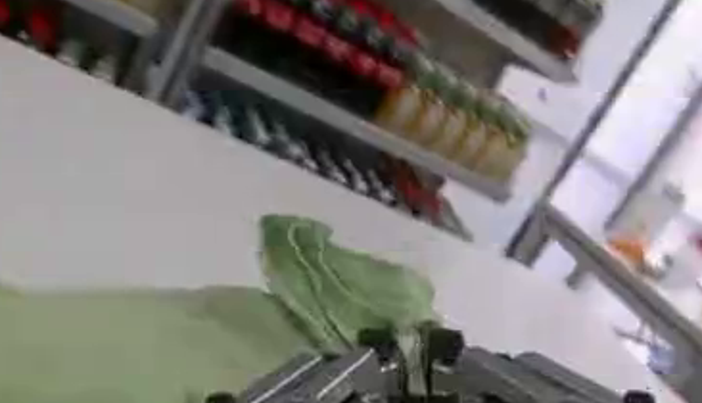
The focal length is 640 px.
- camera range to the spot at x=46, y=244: 32 cm
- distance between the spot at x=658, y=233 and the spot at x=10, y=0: 151 cm
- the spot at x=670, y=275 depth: 138 cm
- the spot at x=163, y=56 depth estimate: 119 cm
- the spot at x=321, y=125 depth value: 170 cm
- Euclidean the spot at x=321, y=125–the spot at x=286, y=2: 43 cm
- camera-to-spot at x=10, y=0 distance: 124 cm
